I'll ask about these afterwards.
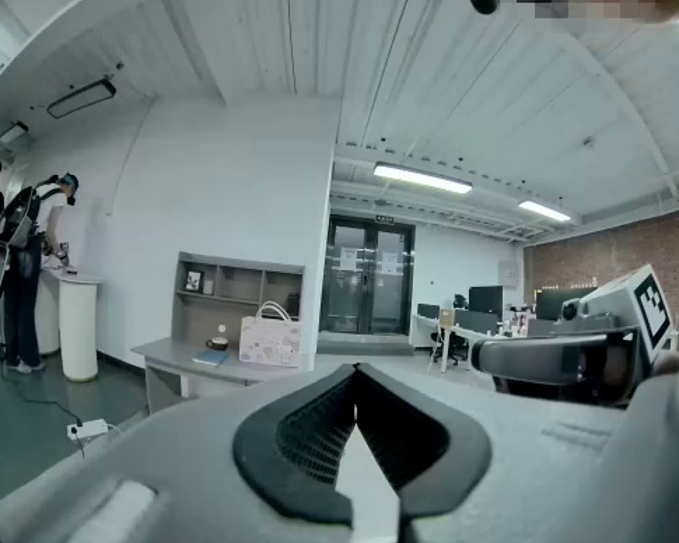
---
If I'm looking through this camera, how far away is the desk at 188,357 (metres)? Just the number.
1.03
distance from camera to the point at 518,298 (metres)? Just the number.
4.06
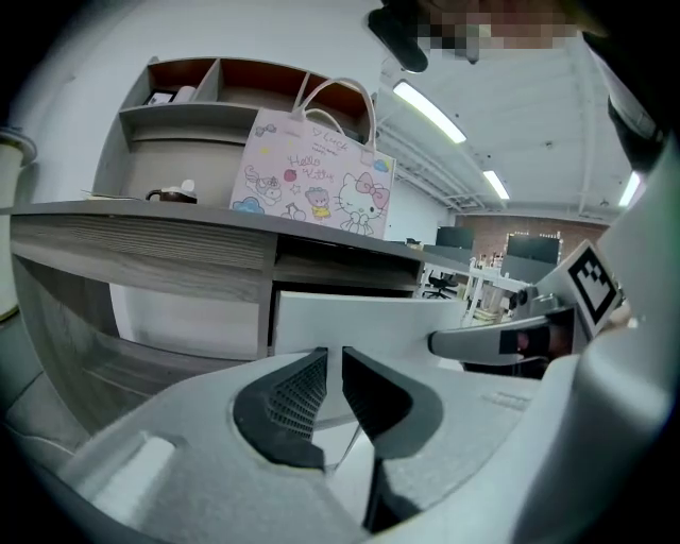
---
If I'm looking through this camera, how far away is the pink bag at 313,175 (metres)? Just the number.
0.30
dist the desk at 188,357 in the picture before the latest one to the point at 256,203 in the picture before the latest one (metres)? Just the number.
1.10
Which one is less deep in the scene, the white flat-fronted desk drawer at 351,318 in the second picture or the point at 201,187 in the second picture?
white flat-fronted desk drawer at 351,318 in the second picture
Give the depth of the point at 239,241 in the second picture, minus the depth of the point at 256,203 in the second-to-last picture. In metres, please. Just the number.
-1.33
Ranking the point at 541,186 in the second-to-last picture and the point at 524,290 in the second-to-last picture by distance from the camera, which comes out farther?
point at 524,290 in the second-to-last picture
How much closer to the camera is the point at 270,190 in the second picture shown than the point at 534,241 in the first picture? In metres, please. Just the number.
3.48
